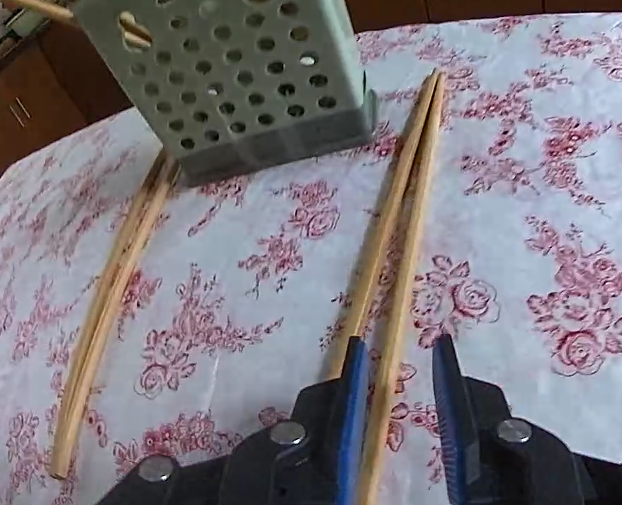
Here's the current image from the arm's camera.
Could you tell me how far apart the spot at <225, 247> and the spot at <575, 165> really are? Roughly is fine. 18 cm
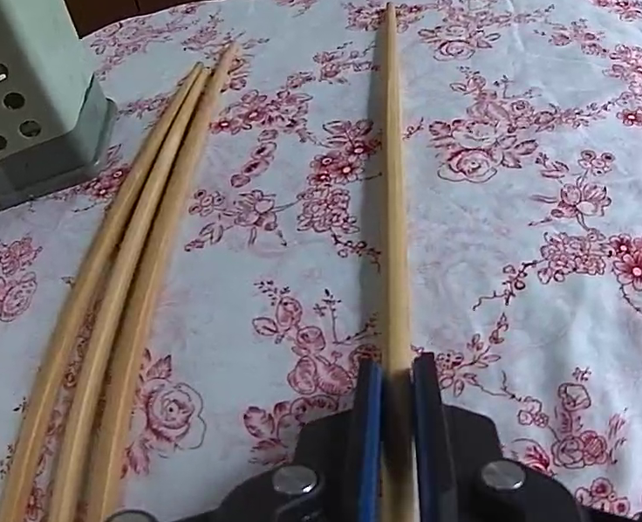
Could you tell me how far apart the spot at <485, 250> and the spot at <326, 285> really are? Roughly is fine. 5 cm
